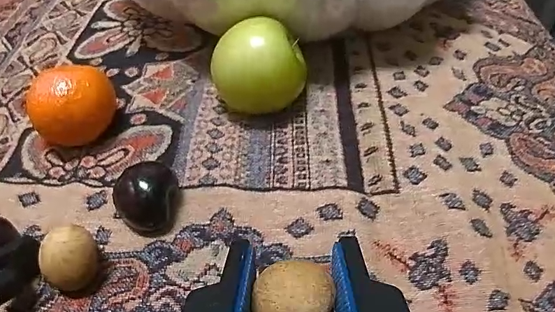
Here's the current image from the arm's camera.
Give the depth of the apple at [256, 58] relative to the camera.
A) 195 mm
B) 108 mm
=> A) 195 mm
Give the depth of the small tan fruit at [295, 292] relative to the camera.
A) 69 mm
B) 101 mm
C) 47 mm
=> B) 101 mm
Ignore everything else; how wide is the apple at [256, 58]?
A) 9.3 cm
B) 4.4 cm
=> B) 4.4 cm
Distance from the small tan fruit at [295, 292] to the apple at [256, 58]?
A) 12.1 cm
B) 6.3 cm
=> A) 12.1 cm
